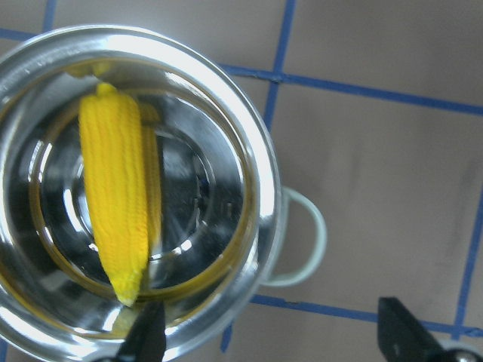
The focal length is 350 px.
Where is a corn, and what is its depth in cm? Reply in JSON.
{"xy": [118, 147], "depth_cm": 28.2}
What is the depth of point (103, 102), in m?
0.279
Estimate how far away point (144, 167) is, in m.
0.305
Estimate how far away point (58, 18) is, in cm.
36.1
